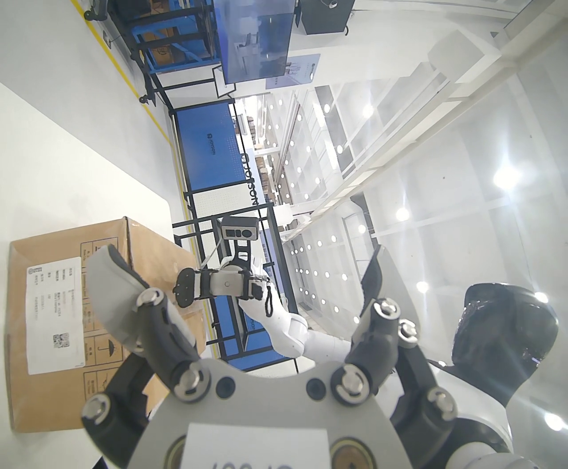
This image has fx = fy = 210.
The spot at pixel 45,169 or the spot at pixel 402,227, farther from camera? That's the spot at pixel 402,227.
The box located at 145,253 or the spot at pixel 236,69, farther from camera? That's the spot at pixel 236,69.
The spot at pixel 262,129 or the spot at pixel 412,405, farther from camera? That's the spot at pixel 262,129.
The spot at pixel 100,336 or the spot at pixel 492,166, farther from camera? That's the spot at pixel 492,166.
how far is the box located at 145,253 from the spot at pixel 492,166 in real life 5.48 metres
